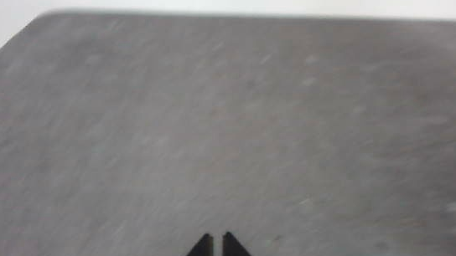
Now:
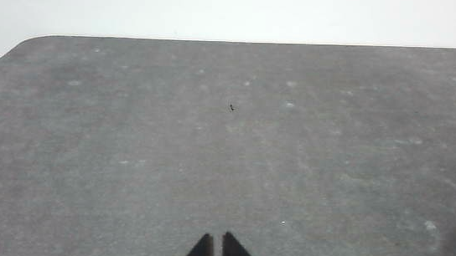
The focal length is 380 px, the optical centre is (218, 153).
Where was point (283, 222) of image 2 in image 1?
[304, 201]
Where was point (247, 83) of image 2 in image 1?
[266, 58]
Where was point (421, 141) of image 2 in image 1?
[445, 120]
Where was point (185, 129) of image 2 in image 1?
[204, 106]
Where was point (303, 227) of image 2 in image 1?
[325, 207]
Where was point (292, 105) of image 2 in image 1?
[312, 82]
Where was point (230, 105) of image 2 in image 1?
[250, 82]
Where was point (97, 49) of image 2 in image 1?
[113, 23]
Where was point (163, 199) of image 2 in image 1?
[185, 177]
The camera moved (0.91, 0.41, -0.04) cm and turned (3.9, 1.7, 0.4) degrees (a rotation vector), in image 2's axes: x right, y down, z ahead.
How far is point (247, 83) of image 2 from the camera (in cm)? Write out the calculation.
Same point in image 1: (266, 58)
Lens distortion: small
With the camera's turn undone = (266, 58) rotated by (-3.9, -1.7, -0.4) degrees = (253, 85)
Parallax in x = 253 − 247 = 6 px, too small to triangulate
Depth by eye ≈ 55.1 cm
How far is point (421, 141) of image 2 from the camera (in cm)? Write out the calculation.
Same point in image 1: (445, 120)
Lens distortion: small
With the camera's turn undone = (445, 120) rotated by (-3.9, -1.7, -0.4) degrees = (429, 145)
Parallax in x = 429 − 421 = 8 px, too small to triangulate
Depth by eye ≈ 42.7 cm
